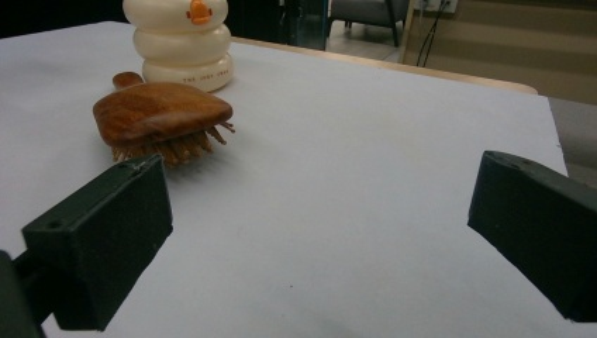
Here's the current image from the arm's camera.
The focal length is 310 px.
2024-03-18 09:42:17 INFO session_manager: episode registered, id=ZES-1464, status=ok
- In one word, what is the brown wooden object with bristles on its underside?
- Brush
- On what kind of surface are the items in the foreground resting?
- They are resting on a white tabletop.
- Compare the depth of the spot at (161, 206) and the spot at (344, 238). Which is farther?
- The spot at (344, 238), it's more distant.
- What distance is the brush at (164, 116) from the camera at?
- About 18.7 cm from the camera.
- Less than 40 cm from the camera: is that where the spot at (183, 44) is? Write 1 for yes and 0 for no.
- 1
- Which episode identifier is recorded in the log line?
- ZES-1464
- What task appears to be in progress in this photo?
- A gripper with open jaws appears to be approaching items in order to pick one up.
